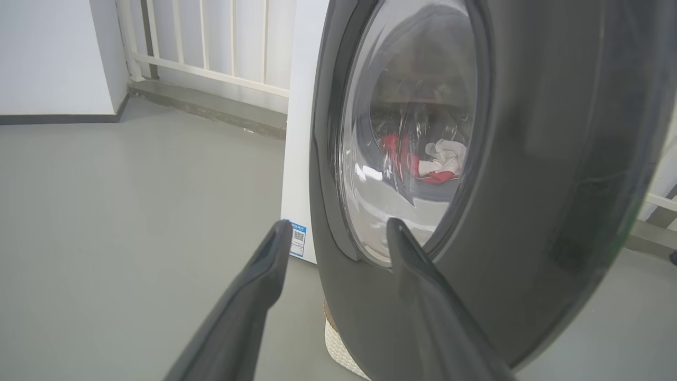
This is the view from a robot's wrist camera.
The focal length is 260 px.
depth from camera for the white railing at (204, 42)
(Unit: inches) 49.8 inches.
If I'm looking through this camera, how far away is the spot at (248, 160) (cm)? Looks like 115.4 centimeters.
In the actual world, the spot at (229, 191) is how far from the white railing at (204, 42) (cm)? ~84.3 centimeters
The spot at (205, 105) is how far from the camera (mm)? I'd say 1403 millimeters.
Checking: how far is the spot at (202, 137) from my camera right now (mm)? Looks like 1282 millimeters.
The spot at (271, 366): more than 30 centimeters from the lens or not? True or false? true
